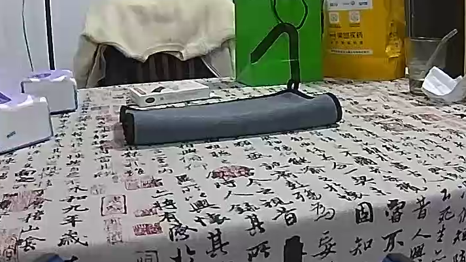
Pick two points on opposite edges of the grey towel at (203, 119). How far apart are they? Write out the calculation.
Actual size ≈ 29.1 cm
Opposite edges: (123, 128), (340, 106)
Size in the image = √((340 - 123)² + (128 - 106)²) = 218 px
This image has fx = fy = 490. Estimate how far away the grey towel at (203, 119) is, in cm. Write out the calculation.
Distance from the camera = focal length · actual size / size in the image = 490 · 29.1 / 218 = 65.4 cm
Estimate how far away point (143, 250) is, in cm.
35.9
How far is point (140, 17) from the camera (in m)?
1.739
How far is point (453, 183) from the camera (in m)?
0.426
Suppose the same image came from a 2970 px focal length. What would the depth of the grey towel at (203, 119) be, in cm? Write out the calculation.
Distance from the camera = focal length · actual size / size in the image = 2970 · 29.1 / 218 = 396.5 cm
